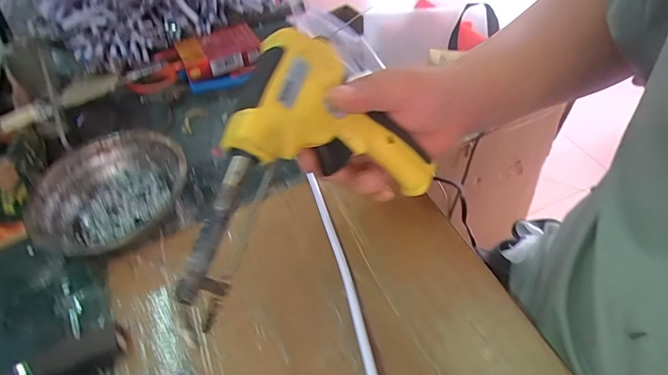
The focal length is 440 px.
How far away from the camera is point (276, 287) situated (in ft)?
1.056

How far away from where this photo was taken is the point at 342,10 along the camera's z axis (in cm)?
132.9

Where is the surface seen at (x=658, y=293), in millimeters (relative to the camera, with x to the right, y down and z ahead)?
(170, 56, 229)

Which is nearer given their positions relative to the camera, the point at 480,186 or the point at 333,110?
the point at 333,110

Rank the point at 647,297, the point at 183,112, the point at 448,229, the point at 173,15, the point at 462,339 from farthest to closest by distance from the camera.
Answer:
the point at 173,15 → the point at 183,112 → the point at 448,229 → the point at 462,339 → the point at 647,297

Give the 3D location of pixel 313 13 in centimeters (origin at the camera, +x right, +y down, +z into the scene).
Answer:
(-2.8, -24.0, 59.9)

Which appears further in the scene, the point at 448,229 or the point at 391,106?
the point at 448,229

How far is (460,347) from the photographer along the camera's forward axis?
27.7 centimetres

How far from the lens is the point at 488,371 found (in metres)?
0.265

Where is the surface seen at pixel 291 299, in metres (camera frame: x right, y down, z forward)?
(-0.031, 0.081, 0.316)

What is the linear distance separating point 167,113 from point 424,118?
0.962 ft

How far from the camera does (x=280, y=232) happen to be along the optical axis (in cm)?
34.6

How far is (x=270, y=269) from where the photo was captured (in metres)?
0.331

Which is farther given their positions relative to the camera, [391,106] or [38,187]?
[38,187]

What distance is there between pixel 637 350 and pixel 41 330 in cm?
39.0

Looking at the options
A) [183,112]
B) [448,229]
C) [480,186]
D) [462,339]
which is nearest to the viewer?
[462,339]

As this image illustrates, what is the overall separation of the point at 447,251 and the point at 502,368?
3.46 inches

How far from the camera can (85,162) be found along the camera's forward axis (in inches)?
15.68

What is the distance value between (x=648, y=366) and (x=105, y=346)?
32.2 centimetres

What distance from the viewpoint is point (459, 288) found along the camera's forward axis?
0.998 feet

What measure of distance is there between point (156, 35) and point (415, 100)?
0.373 m

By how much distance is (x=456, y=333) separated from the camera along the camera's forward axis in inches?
11.14

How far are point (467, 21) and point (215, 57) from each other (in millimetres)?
661
